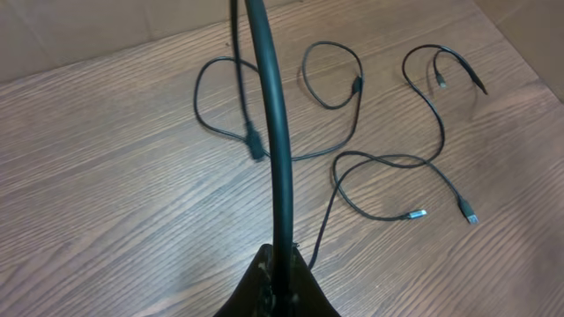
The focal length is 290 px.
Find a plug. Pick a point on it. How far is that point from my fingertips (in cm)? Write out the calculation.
Where the fingertips would meet: pixel (280, 260), depth ≈ 9.5 cm
Plug: pixel (464, 207), depth ≈ 49.2 cm
Forward = object depth − fingertip depth = 49.2 − 9.5 = 39.7 cm
Right of the fingertips ≈ 31.6 cm
Down from the fingertips ≈ 5.0 cm
Straight-line distance = √(forward² + right² + down²) = √(39.7² + 31.6² + 5.0²) = 51.0 cm
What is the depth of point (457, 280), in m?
0.449
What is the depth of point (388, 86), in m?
0.553
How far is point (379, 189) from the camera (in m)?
0.474
